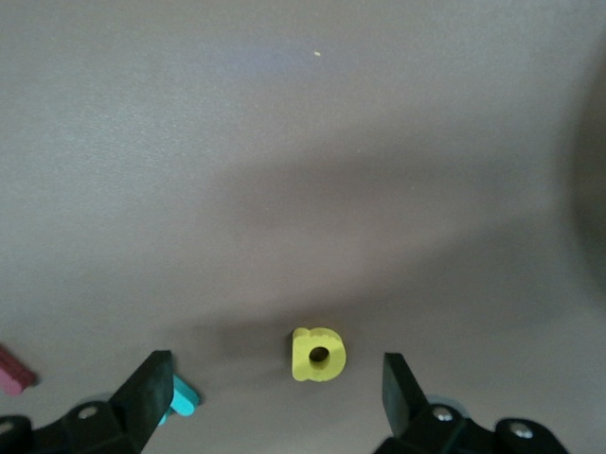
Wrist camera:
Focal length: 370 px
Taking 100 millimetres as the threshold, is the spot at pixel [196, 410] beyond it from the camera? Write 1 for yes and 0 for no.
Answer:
1
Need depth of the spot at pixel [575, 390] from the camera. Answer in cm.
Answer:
Roughly 18.5 centimetres from the viewpoint.
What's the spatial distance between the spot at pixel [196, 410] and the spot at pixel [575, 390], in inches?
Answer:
That's roughly 7.6 inches.
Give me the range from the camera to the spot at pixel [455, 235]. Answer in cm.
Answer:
Somewhere near 16.7 centimetres.
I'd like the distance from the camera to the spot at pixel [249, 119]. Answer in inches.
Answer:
Depth: 6.1 inches.
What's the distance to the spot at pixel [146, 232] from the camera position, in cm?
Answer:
Estimated at 16.3 centimetres.
